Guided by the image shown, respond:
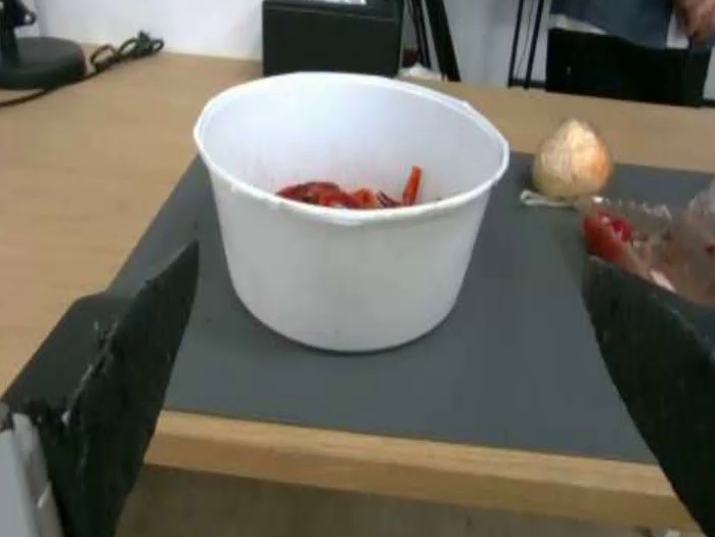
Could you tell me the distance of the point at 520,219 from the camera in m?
0.50

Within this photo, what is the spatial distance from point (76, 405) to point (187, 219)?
39.5cm

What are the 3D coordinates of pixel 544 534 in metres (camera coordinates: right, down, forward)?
(0.440, 0.470, 1.170)

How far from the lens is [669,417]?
0.09m

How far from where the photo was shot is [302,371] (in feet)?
1.07

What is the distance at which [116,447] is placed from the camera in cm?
8.7

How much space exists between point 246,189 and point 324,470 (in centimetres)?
13.2

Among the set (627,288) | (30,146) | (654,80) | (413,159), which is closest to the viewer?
(627,288)

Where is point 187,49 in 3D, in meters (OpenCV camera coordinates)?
(-0.295, -0.286, 0.865)

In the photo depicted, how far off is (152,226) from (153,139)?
17.8cm

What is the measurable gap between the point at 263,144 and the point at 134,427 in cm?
36.1

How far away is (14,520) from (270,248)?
0.25m

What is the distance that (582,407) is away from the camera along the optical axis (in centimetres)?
32.3

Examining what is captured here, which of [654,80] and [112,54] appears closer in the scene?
[112,54]

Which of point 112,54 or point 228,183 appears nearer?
point 228,183

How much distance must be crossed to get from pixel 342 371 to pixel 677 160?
0.57 meters

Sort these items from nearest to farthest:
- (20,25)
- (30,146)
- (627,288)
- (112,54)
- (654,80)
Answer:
(627,288) → (30,146) → (20,25) → (112,54) → (654,80)

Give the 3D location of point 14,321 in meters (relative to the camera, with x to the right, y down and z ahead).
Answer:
(-0.240, 0.028, 0.343)

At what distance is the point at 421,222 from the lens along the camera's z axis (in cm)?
29.2

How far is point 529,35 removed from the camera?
9.236 ft

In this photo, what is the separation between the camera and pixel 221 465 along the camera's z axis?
0.30 m

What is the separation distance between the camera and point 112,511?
0.09 meters
